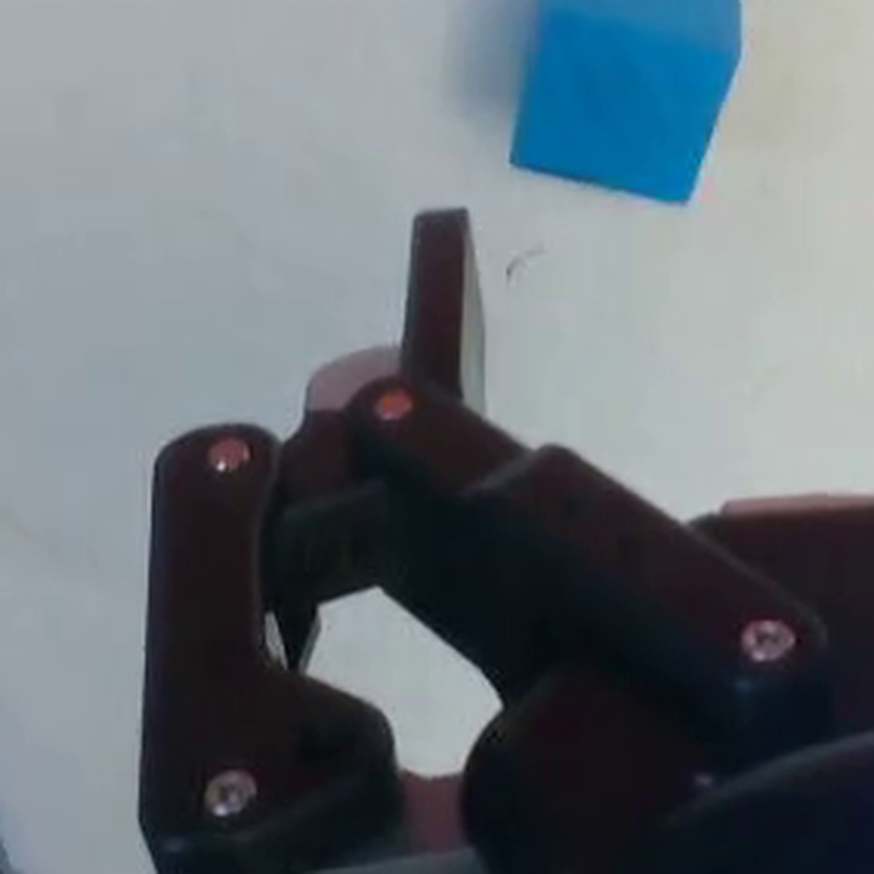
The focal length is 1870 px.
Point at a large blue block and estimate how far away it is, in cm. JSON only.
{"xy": [625, 60], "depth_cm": 45.7}
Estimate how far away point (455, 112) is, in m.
0.52
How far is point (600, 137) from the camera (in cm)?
47.4
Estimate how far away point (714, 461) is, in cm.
60.8
